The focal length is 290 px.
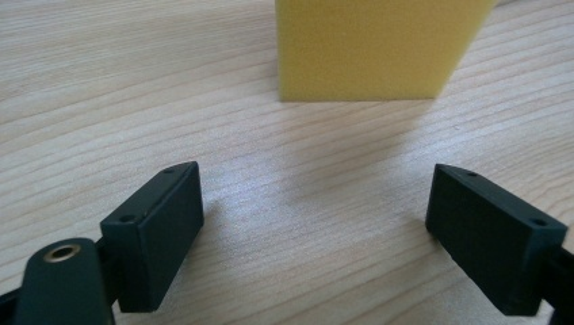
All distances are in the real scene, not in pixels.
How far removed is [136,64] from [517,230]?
155 millimetres

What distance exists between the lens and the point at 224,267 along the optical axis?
0.096 m

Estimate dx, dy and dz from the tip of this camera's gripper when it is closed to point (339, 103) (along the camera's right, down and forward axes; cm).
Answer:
(1.3, -3.3, 1.5)

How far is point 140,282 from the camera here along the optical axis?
0.062m

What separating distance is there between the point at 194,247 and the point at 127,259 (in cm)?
3.9

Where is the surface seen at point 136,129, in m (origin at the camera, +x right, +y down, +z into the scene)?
(-0.063, -0.014, 0.121)

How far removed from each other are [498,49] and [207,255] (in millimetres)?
166

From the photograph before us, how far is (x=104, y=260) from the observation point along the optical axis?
6.1 centimetres

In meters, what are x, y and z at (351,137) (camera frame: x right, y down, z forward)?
(0.026, -0.010, 0.120)

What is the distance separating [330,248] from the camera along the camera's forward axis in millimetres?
99

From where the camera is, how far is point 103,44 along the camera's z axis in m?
0.145

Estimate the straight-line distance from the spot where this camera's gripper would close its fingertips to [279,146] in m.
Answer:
0.019

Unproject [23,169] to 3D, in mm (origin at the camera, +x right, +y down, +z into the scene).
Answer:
(-101, 3, 112)

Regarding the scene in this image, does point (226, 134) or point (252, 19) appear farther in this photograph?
point (252, 19)

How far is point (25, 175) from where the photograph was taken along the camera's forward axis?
111 millimetres

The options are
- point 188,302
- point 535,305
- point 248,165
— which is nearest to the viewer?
point 535,305

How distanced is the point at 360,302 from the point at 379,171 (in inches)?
1.87

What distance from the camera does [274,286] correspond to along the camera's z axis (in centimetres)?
9.3

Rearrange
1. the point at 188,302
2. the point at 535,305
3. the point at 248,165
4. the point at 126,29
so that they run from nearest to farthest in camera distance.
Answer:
the point at 535,305 → the point at 188,302 → the point at 248,165 → the point at 126,29

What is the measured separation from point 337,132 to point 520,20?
0.127 metres

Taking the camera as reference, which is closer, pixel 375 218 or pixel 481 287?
pixel 481 287

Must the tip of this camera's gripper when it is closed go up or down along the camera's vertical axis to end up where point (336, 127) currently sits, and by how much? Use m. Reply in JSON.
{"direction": "up", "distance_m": 0.022}

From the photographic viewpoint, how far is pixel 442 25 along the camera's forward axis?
0.098 meters

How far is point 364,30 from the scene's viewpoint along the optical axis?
9.9 cm

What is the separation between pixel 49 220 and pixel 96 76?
0.068 meters

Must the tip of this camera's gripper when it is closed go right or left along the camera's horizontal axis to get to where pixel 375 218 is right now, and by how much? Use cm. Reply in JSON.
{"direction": "right", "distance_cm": 2.2}

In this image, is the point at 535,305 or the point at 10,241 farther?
the point at 10,241
